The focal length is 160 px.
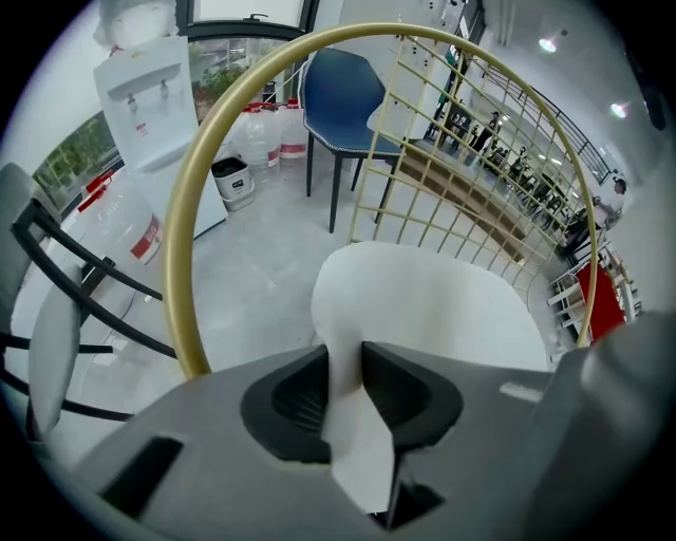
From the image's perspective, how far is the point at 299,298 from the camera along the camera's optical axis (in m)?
0.613

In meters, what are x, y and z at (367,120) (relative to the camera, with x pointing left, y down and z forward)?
(-0.142, -0.830, 0.710)

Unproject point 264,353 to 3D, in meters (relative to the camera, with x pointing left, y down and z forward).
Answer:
(0.269, 0.301, 0.485)

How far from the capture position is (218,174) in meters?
0.701

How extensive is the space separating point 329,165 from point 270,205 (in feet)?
2.236

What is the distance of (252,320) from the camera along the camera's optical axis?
0.531m

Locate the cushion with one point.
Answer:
(423, 305)

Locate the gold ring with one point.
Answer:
[186,227]

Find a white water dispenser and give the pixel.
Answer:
(148, 116)

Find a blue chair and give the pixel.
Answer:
[342, 90]

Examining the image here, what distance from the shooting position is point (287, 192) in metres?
0.925

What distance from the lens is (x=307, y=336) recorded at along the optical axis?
547 mm

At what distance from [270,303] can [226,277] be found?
0.234 m

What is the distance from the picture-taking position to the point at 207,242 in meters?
0.644

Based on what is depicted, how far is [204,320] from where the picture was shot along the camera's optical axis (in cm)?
48.2

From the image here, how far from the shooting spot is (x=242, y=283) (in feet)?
1.938

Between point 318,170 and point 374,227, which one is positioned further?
point 318,170

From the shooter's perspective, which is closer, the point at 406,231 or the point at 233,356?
the point at 233,356

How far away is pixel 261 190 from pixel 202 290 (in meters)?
0.679

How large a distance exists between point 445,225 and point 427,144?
1.413 m

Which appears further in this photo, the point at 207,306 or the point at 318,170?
the point at 318,170
